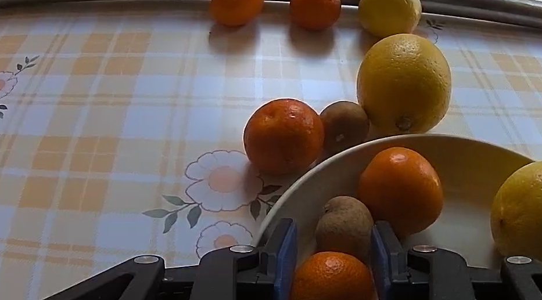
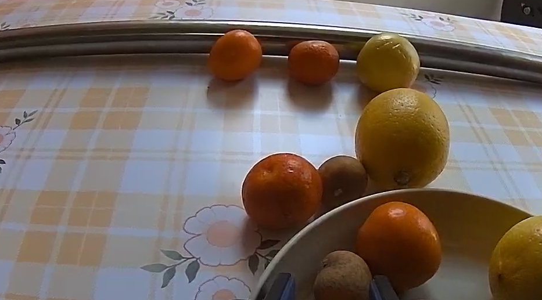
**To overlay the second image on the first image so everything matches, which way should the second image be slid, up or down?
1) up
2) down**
1)

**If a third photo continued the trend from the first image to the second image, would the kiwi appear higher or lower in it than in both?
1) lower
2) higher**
1)

